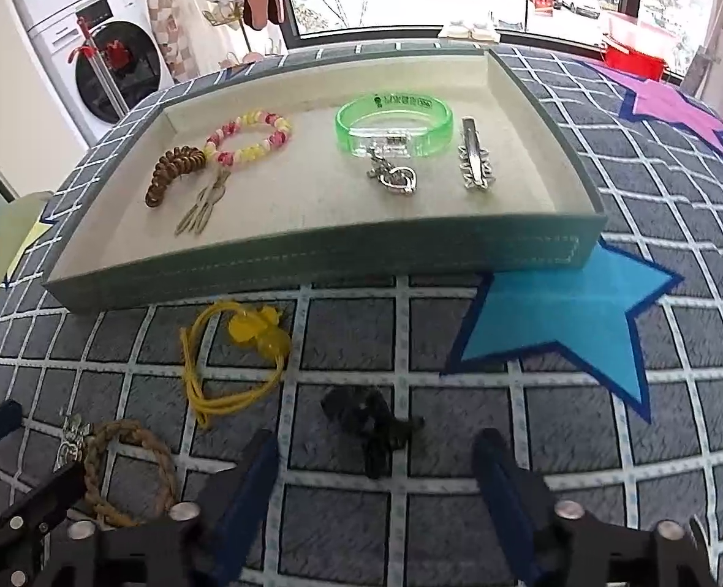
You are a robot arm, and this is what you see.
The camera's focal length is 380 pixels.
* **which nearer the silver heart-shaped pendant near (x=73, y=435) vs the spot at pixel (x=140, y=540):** spot at pixel (x=140, y=540)
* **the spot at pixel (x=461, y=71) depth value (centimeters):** 26.1
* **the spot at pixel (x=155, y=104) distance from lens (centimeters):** 39.3
